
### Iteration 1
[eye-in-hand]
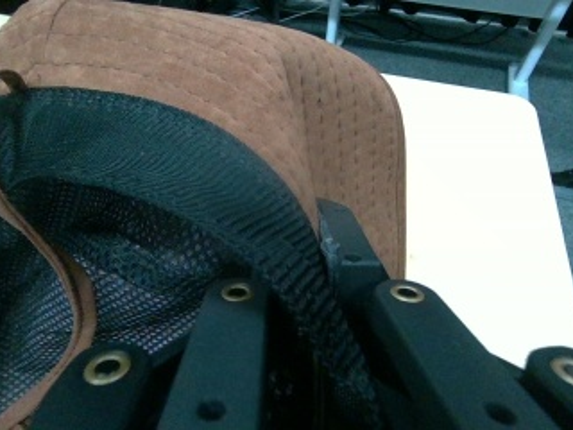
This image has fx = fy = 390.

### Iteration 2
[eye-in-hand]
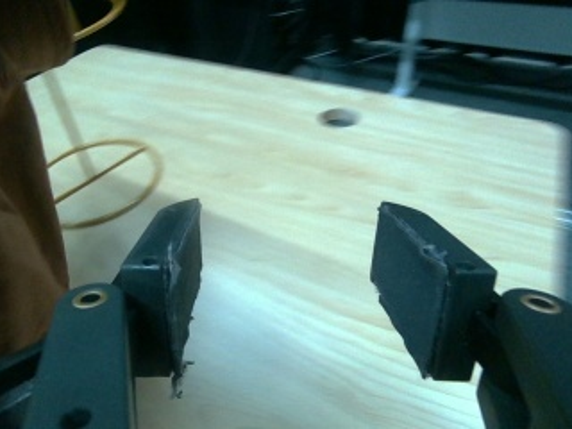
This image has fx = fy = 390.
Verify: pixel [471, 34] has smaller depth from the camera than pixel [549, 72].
yes
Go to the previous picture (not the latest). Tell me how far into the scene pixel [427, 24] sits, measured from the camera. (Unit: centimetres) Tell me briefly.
Pixel [427, 24] lies at roughly 190.8 centimeters from the camera.
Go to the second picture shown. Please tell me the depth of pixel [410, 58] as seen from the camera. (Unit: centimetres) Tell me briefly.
Pixel [410, 58] lies at roughly 170.7 centimeters from the camera.
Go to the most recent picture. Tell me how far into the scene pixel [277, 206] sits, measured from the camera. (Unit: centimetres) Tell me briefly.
The depth at pixel [277, 206] is 40.5 centimeters.
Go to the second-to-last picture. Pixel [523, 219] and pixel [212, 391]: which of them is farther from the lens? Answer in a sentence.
Of pixel [523, 219] and pixel [212, 391], the more distant from the viewpoint is pixel [523, 219].
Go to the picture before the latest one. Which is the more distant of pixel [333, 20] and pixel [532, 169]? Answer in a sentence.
Checking pixel [333, 20] against pixel [532, 169], the farther from the camera turns out to be pixel [333, 20].
